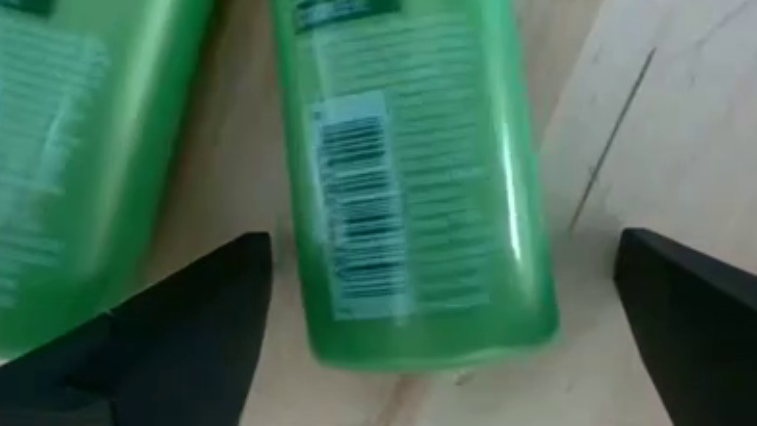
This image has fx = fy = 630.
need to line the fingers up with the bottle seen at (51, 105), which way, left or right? left
